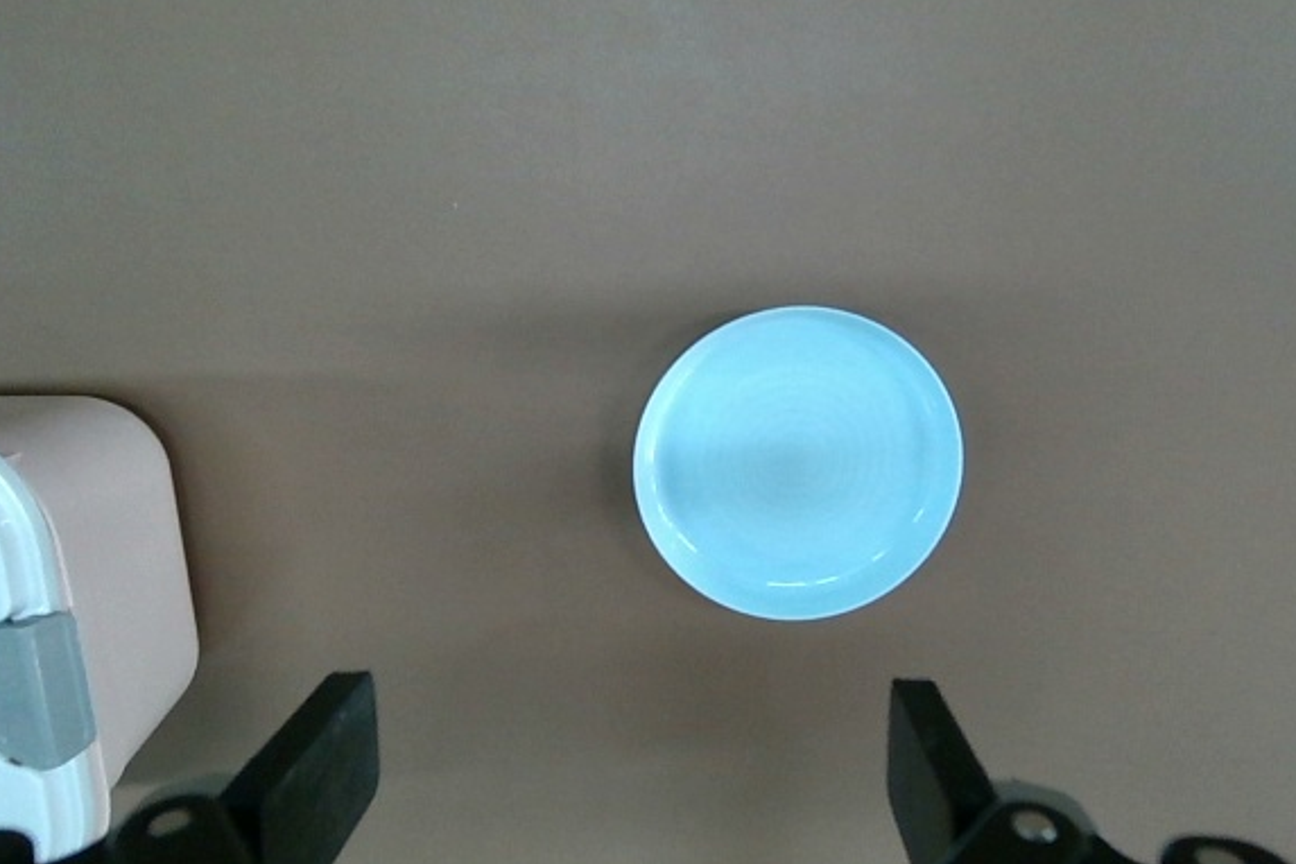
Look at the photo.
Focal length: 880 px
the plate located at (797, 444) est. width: 18.5 cm.
